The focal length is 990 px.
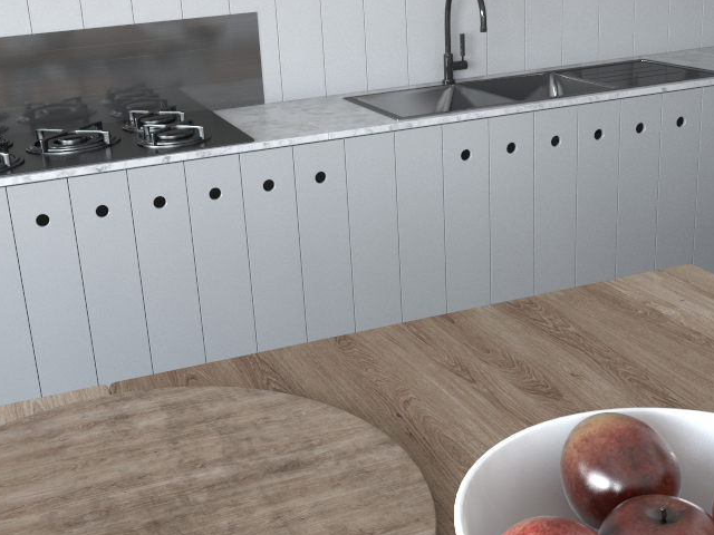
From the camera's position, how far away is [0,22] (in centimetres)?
287

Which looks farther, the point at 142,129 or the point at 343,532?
the point at 142,129

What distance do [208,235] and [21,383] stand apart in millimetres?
638

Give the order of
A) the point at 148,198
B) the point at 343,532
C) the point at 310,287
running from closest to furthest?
1. the point at 343,532
2. the point at 148,198
3. the point at 310,287

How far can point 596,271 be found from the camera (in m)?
3.22

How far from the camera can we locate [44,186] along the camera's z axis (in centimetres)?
250

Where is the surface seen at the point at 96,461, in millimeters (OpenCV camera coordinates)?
(-285, 214, 1078)

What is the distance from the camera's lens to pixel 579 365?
1283 millimetres

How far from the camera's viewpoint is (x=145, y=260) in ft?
8.71

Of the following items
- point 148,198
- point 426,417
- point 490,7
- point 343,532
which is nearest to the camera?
point 343,532

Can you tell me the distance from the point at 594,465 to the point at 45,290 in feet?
6.83

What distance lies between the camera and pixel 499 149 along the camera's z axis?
2.96 meters

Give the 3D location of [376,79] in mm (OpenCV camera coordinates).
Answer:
(64, -642, 3357)

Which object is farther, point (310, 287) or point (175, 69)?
point (175, 69)

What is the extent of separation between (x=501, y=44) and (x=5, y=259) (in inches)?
74.2

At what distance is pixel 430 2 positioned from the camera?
3.34 meters

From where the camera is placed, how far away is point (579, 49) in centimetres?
361

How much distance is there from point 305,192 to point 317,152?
12 centimetres

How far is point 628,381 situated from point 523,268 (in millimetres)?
1898

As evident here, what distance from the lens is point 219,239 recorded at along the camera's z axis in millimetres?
2716

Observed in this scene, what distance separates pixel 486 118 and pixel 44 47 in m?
1.35

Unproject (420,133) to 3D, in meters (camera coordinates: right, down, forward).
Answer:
(0.18, -0.39, 2.84)

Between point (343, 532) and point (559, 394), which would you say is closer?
point (343, 532)
